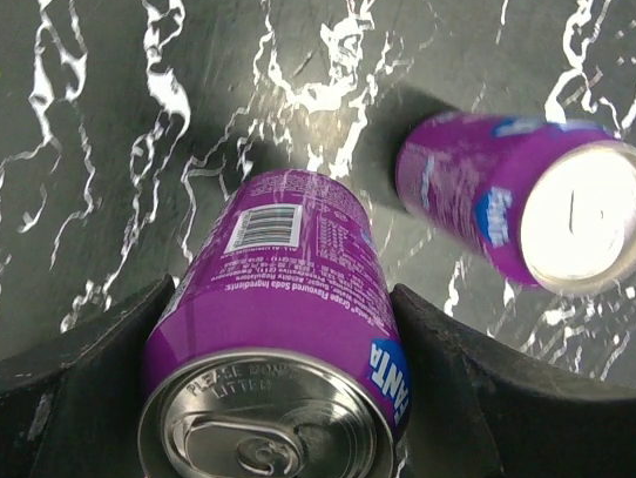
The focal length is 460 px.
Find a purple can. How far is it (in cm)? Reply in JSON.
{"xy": [278, 386], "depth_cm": 8.8}
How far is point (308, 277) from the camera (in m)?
0.104
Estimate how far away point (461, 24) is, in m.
0.243
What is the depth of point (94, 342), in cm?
9.0
